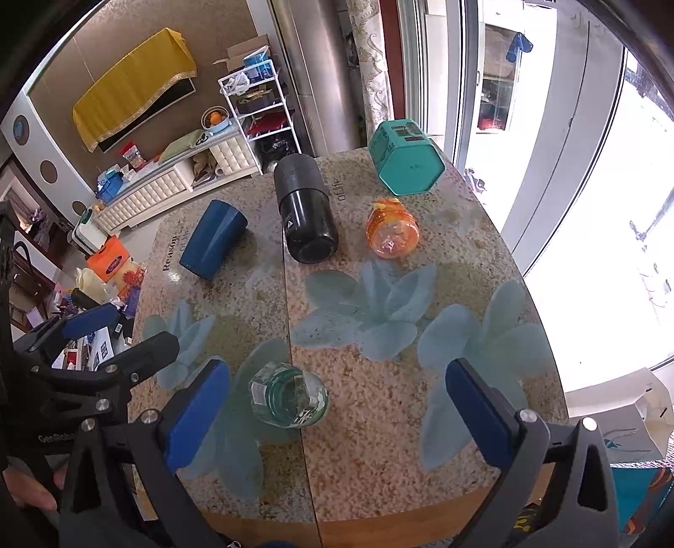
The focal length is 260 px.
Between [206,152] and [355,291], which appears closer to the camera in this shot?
[355,291]

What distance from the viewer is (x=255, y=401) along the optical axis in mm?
220

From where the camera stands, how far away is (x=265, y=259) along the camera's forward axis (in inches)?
14.89

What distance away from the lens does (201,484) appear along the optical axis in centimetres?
23.0

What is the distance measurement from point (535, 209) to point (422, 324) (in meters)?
0.574

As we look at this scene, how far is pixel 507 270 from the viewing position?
0.302 m

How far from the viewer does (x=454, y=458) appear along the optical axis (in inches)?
8.35

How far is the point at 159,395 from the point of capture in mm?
300

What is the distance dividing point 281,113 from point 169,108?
901 mm

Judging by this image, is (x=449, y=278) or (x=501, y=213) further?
(x=501, y=213)

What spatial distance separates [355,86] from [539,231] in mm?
1380

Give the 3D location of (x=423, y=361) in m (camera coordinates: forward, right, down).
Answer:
(0.272, 0.094, 0.084)

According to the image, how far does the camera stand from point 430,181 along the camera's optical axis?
14.58 inches

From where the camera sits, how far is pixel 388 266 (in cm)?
33.7

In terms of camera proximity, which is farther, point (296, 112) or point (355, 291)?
point (296, 112)

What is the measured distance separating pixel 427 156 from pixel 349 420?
0.362 m

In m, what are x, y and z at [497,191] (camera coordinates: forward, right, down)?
(1.172, 0.874, -0.523)
